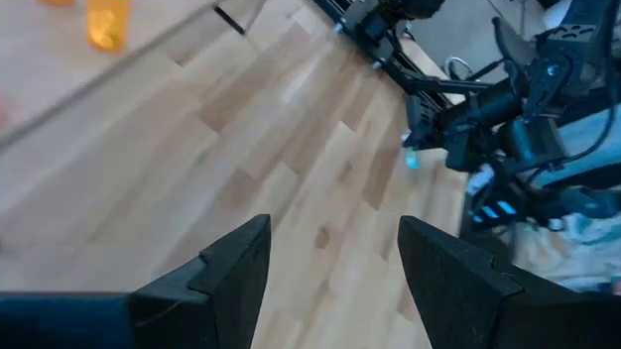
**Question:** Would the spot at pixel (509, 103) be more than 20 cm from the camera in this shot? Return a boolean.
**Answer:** True

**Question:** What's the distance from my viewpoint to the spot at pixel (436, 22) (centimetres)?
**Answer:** 259.0

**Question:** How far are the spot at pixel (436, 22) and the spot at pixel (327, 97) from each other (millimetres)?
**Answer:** 2526

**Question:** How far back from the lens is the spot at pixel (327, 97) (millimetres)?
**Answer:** 550

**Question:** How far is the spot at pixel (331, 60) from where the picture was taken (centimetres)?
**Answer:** 59.0

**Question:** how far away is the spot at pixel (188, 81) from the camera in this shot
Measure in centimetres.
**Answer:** 41.9

